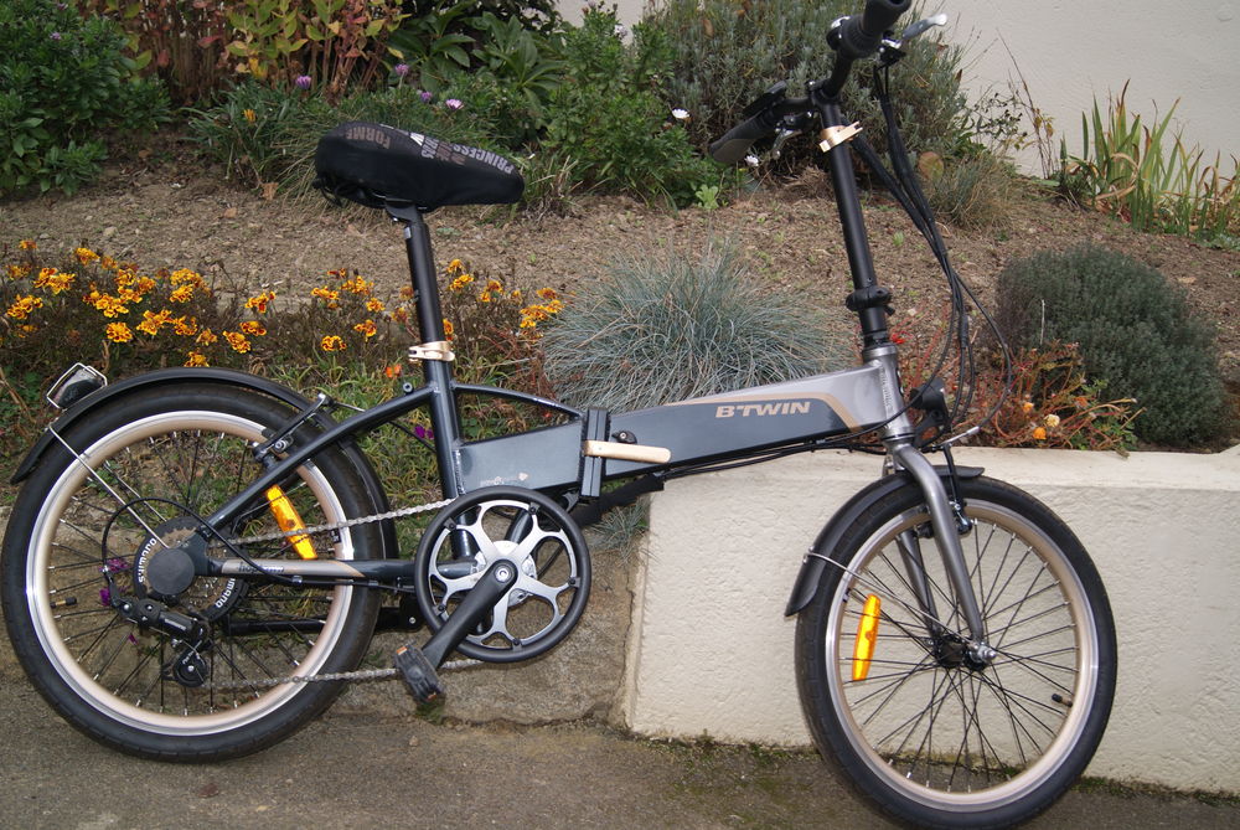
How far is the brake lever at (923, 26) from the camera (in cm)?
159.0
